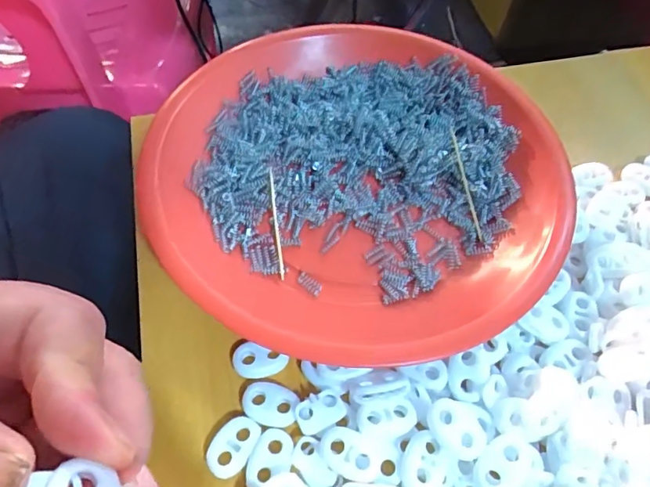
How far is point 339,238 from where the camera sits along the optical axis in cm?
23.1

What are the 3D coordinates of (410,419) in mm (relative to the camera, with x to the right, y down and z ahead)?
(31, 64, 182)

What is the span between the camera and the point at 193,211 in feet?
0.741

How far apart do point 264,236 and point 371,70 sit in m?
0.117

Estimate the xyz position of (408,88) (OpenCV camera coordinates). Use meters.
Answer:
(0.046, -0.085, 0.272)

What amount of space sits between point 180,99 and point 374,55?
4.34 inches

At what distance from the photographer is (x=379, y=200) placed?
0.242m

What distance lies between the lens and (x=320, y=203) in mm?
237

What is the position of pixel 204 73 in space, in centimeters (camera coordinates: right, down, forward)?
(-6.1, -8.6, 25.2)

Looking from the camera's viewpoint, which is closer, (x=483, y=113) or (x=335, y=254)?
(x=335, y=254)

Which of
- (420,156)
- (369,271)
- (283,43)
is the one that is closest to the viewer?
(369,271)

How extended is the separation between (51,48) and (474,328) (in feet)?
1.752

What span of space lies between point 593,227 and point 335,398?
14.5cm

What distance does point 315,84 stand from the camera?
272mm

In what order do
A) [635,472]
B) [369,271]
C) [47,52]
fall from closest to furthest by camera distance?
[635,472], [369,271], [47,52]

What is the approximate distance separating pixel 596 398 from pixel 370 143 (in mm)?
149

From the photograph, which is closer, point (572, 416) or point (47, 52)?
point (572, 416)

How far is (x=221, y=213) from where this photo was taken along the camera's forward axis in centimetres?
23.3

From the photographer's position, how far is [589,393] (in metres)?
0.182

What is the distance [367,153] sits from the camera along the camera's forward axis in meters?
0.250

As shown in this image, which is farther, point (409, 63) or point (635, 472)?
point (409, 63)

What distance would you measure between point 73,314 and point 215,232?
107mm

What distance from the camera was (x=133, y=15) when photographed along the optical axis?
76.1 centimetres
